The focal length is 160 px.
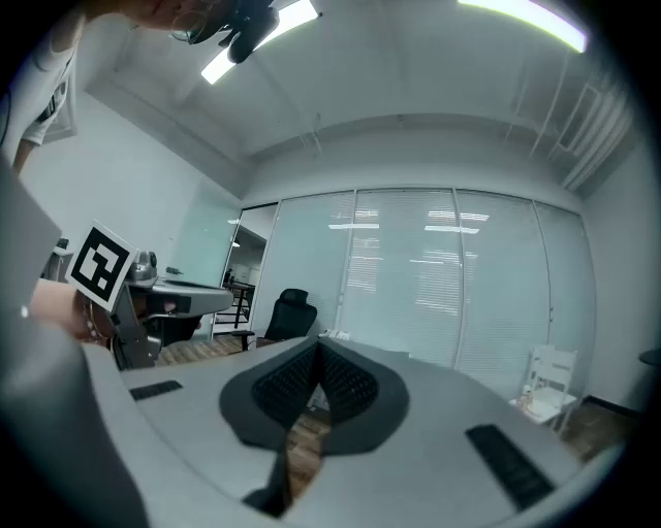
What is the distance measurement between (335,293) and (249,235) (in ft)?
7.440

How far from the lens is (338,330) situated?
4.673ft

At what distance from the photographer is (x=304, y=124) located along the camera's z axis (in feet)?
6.177

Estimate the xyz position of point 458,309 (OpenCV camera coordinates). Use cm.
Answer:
(112.6, 41.1, 109.8)

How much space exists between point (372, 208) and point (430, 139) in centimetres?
144.7

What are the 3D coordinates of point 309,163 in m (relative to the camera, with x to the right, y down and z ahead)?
(-0.304, -1.581, 2.225)

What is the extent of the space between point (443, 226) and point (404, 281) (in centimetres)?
69.5

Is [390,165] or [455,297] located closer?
[455,297]

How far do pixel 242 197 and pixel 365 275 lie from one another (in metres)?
2.732

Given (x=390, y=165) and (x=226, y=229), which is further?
(x=226, y=229)

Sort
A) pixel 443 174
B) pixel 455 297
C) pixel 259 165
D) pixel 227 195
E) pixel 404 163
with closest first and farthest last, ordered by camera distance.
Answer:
pixel 455 297 → pixel 443 174 → pixel 404 163 → pixel 227 195 → pixel 259 165

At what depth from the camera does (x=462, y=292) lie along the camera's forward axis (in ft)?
3.677

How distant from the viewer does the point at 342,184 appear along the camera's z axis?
1889 mm

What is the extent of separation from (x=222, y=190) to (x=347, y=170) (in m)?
2.026

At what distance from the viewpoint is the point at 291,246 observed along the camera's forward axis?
6.262 ft

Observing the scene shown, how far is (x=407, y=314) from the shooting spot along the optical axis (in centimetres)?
125.7

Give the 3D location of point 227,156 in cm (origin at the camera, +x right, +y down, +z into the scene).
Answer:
(-181.5, -192.7, 220.0)

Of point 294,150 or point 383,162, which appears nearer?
point 383,162

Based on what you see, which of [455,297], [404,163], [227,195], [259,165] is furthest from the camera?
[259,165]

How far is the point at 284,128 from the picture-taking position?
6.472 ft

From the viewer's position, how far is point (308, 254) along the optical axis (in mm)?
1794

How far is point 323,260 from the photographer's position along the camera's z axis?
1702 millimetres

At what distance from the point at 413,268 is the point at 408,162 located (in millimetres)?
1370
